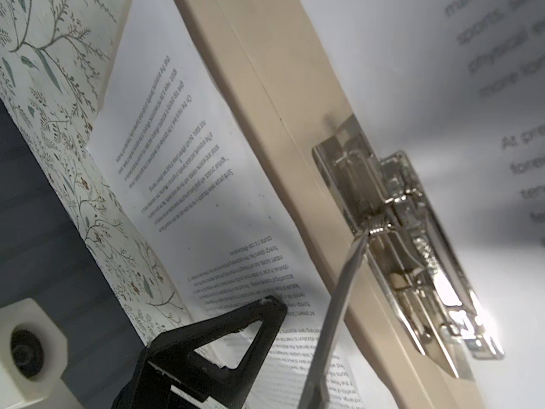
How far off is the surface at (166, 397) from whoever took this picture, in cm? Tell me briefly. Looking through the camera, the surface at (166, 397) is about 21.0 centimeters away.
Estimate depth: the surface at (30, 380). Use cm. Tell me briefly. Looking through the camera, the surface at (30, 380) is about 14.9 centimeters away.
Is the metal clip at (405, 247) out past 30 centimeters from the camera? no
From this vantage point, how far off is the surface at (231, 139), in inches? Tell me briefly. Relative to the camera, the surface at (231, 139) sits at a depth of 7.2 inches.
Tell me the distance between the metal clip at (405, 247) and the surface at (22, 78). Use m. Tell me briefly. Between the metal clip at (405, 247) and the surface at (22, 78), the distance is 0.426 meters.
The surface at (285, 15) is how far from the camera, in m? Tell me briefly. The camera sees the surface at (285, 15) at a depth of 0.127 meters.
